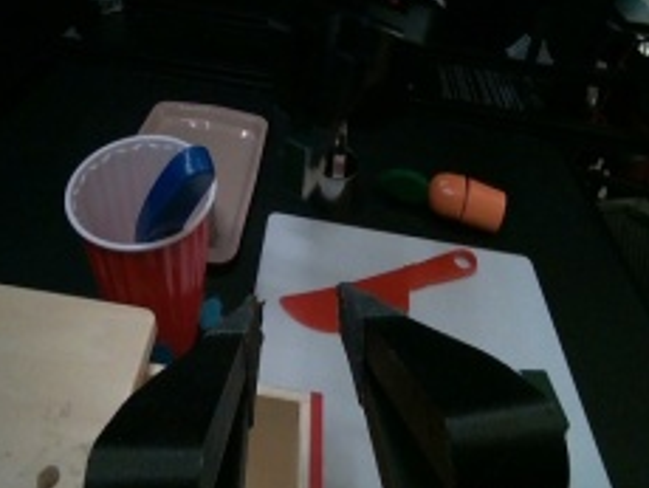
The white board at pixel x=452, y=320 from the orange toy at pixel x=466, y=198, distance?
Just about 9.8 cm.
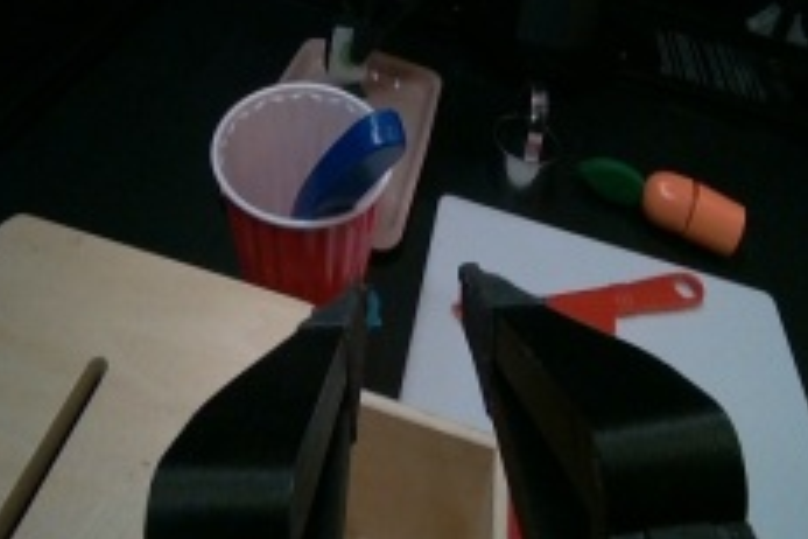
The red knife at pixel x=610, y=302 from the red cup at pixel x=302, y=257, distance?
Just about 21.7 cm.
